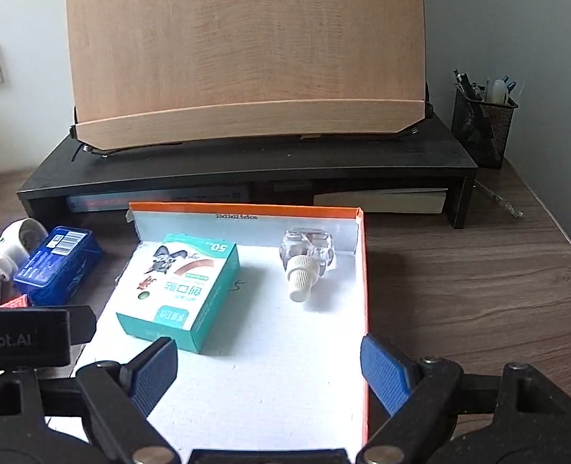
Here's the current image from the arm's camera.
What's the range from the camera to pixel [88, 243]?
Pixel [88, 243] sits about 14.7 in away.
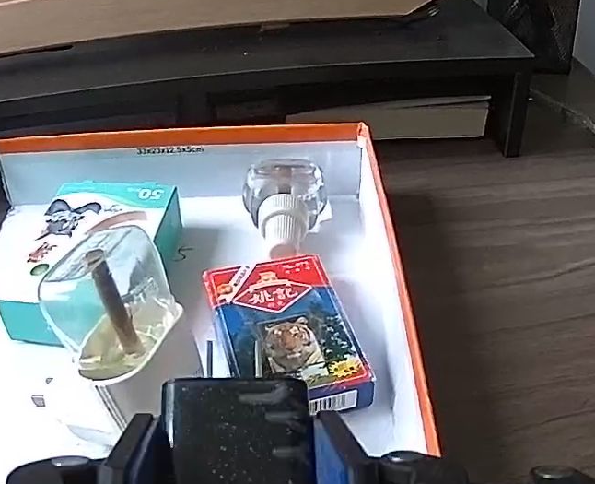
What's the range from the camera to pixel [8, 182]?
Pixel [8, 182] sits about 16.3 in away.
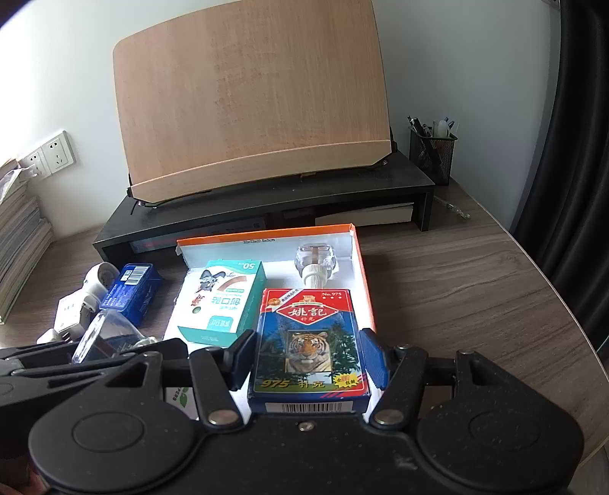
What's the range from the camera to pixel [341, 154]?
Pixel [341, 154] sits about 14.3 in away.
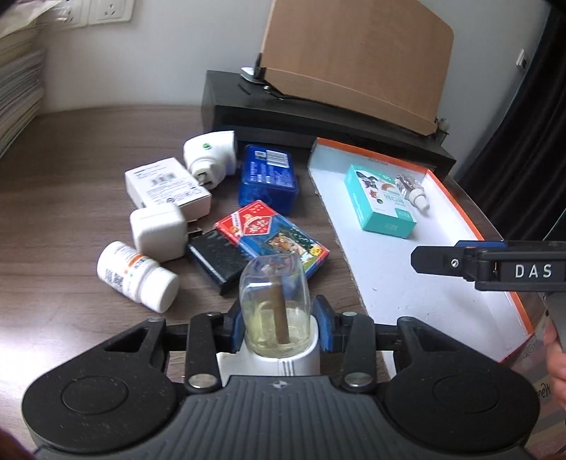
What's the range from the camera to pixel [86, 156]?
Pixel [86, 156] sits about 10.3 in away.
